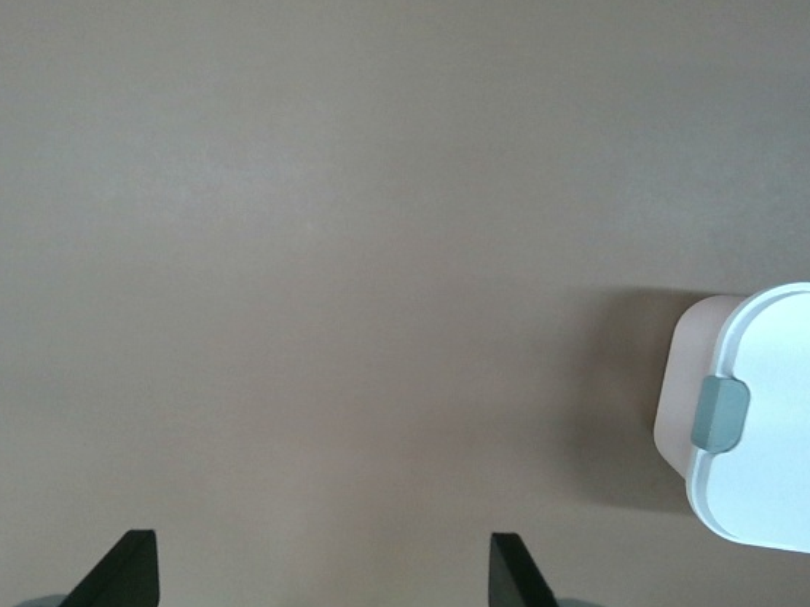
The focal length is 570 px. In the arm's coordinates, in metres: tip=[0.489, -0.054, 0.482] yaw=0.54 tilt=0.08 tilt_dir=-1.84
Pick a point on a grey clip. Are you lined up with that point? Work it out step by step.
Grey clip: pixel (721, 414)
Going straight down, the gripper lands at: (375, 342)
Error right in the picture ≈ 0.300 m
Error up in the picture ≈ -0.044 m
Picture right, in the arm's axes = (cos(yaw), sin(yaw)) = (cos(0.54), sin(0.54)) = (0.858, 0.514)
Picture up, in the arm's axes = (-sin(yaw), cos(yaw)) = (-0.514, 0.858)
Move = error right · picture right + error up · picture up = 0.300 · (0.858, 0.514) + (-0.044) · (-0.514, 0.858) = (0.280, 0.116) m
Target = tip + move = (0.489, -0.054) + (0.280, 0.116) = (0.769, 0.062) m
Length of the move = √(0.280² + 0.116²) = 0.303 m
Lined up (within 0.02 m)? 0.303 ≥ 0.02, so no
